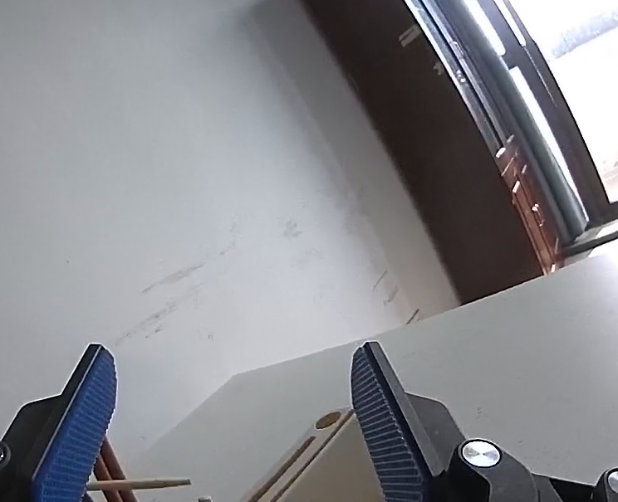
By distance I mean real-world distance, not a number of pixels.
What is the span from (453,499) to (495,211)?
2.24 metres

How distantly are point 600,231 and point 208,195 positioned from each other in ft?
7.90

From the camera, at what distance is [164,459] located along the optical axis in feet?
2.60

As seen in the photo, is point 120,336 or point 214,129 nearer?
point 120,336

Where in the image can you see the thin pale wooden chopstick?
(144, 485)

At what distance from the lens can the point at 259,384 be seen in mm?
972

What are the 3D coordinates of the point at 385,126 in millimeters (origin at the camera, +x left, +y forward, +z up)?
(-352, 2261, 559)

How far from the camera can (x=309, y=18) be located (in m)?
2.23

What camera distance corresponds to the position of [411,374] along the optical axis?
0.68 meters

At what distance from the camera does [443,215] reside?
89.92 inches

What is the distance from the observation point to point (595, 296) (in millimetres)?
579

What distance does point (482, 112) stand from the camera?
7.246 ft

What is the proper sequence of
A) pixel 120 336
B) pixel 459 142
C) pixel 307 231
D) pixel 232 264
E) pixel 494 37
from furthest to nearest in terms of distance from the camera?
pixel 494 37 → pixel 459 142 → pixel 307 231 → pixel 232 264 → pixel 120 336

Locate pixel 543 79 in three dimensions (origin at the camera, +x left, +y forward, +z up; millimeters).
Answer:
(-1447, 2744, 1009)

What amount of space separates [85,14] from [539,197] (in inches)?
90.87

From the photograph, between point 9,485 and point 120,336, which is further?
point 120,336

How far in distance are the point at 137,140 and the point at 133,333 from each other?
1.694 feet

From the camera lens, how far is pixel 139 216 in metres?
1.20
